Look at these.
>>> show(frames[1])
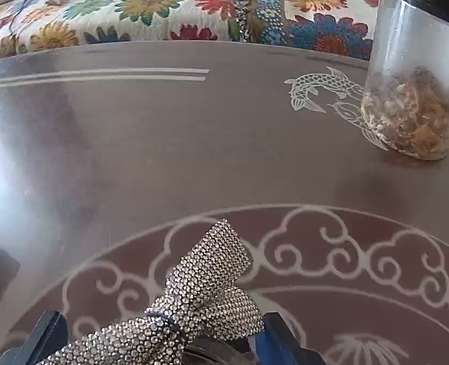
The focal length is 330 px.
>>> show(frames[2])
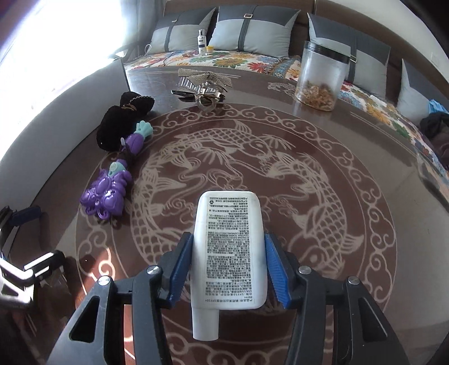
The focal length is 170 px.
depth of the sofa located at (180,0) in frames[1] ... 605 mm
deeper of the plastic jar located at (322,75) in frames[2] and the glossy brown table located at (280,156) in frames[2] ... the plastic jar
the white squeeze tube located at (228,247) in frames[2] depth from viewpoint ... 106 mm
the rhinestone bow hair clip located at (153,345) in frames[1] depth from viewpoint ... 89 mm
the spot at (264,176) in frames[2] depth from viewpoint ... 163 mm
